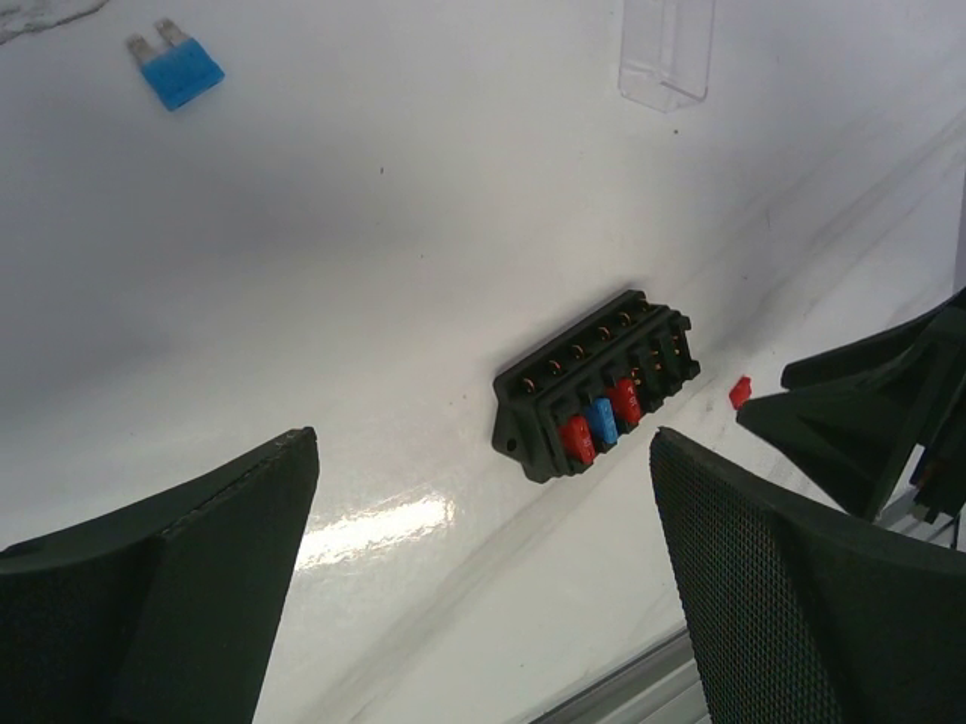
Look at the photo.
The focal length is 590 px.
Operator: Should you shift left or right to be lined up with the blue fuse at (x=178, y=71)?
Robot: left
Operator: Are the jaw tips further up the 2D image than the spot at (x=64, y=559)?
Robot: yes
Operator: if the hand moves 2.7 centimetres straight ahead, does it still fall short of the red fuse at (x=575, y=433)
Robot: yes
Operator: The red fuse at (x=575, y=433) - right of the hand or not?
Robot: yes
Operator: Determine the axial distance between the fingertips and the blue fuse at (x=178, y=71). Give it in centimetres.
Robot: 9 centimetres
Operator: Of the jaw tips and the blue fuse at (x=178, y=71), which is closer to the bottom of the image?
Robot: the jaw tips
